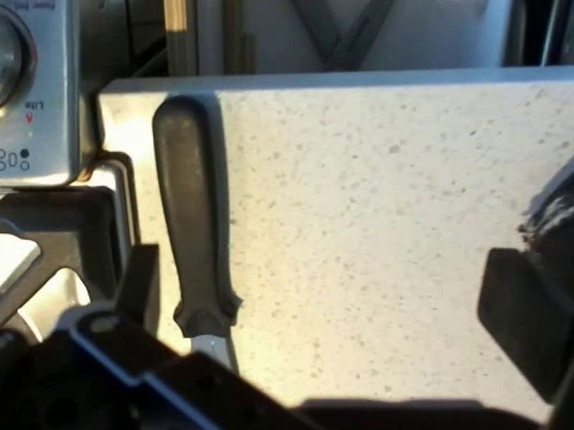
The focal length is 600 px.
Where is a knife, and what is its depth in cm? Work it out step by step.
Pixel: (205, 312)
Edges: (169, 237), (221, 231)
Size in pixels = √((221 - 169)² + (237 - 231)²) = 52 px
Physical size ≈ 2.7 cm
Depth = focal length × physical size / size in pixels = 600 × 2.7 / 52 = 31.2 cm
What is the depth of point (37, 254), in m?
0.31
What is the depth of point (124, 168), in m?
0.30
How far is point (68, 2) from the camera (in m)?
0.28
